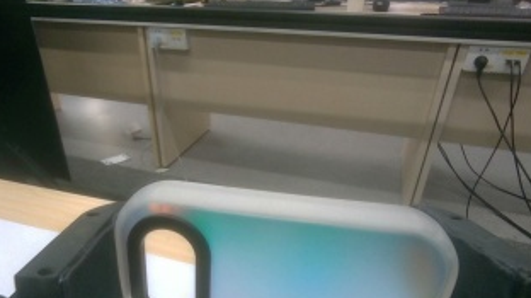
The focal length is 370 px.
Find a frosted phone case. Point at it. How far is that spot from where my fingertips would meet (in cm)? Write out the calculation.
Where the fingertips would meet: at (262, 219), depth ≈ 11.2 cm
Frosted phone case: at (327, 275), depth ≈ 7.7 cm
Forward = object depth - fingertip depth = 7.7 - 11.2 = -3.5 cm
Right of the fingertips ≈ 1.1 cm
Down from the fingertips ≈ 1.0 cm
Total distance = √(forward² + right² + down²) = √((-3.5)² + 1.1² + 1.0²) = 3.8 cm
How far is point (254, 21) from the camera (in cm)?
129.9
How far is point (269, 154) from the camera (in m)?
2.058
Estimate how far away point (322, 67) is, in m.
1.420
